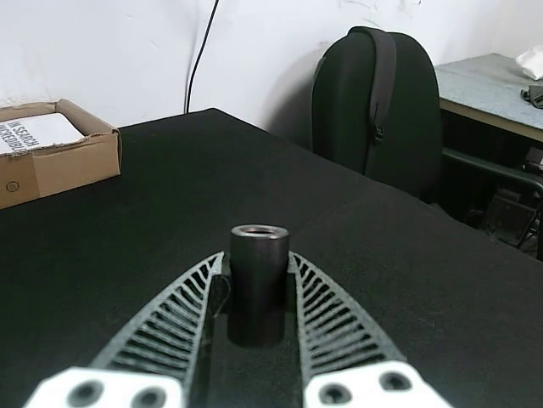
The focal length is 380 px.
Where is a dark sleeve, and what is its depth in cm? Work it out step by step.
Position in the image: (257, 289)
Endpoints: (231, 285), (286, 287)
Span in pixels = sqrt((286 - 231)^2 + (287 - 285)^2) = 55 px
Actual span: about 1.9 cm
Depth = focal length * actual span / span in pixels = 380 * 1.9 / 55 = 13.1 cm
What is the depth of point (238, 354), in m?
0.250
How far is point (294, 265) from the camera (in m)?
0.131
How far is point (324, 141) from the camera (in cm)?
77.3
